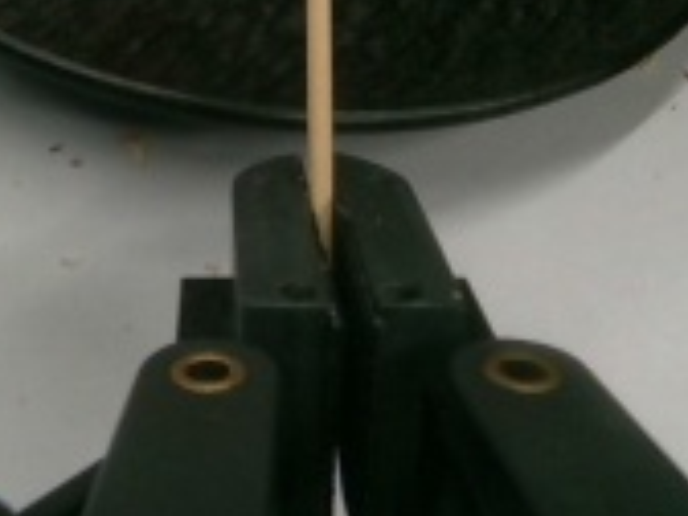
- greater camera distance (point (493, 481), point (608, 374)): point (608, 374)
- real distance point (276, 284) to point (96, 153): 84 mm
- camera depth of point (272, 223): 90 mm
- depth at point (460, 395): 71 mm
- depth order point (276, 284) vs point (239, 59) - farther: point (239, 59)
